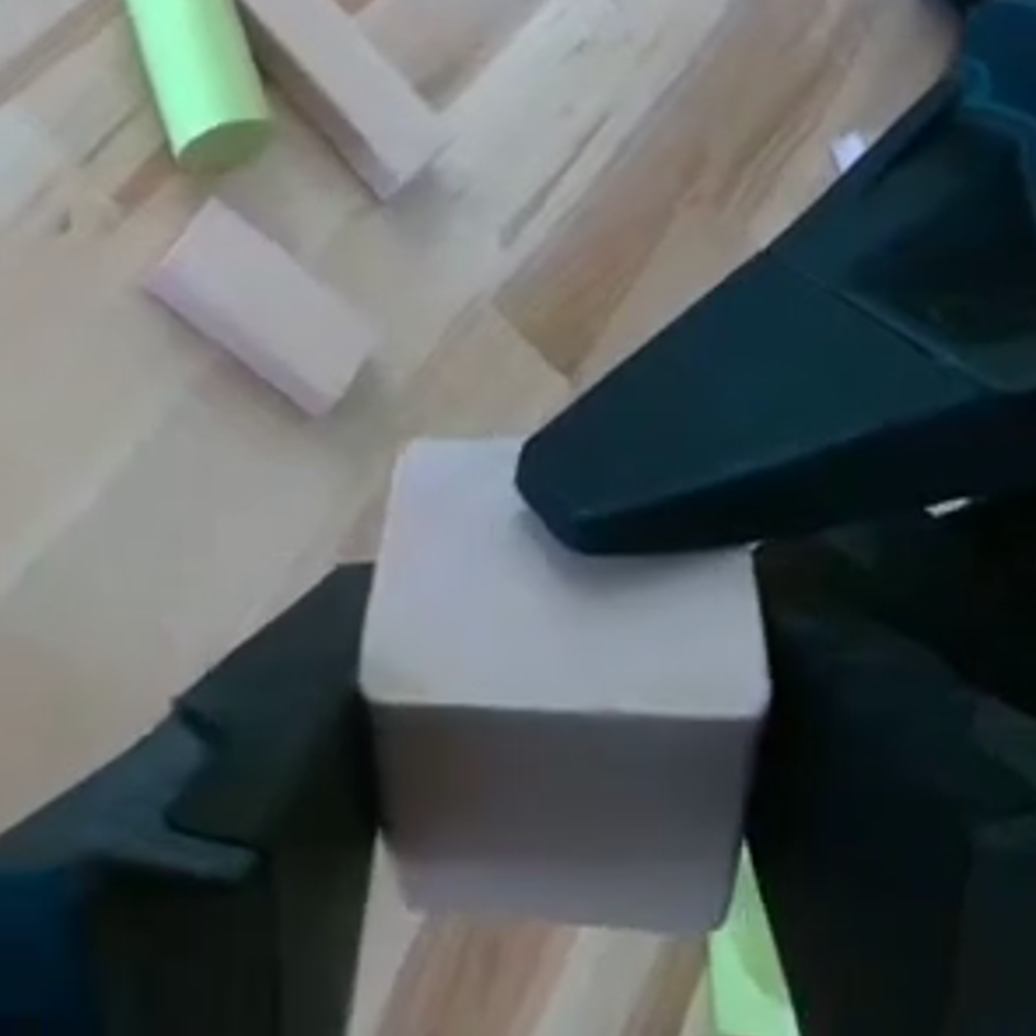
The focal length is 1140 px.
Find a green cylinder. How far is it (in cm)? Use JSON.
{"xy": [190, 26], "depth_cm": 30.8}
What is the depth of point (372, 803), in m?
0.090
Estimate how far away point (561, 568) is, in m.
0.091
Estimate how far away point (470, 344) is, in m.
0.353
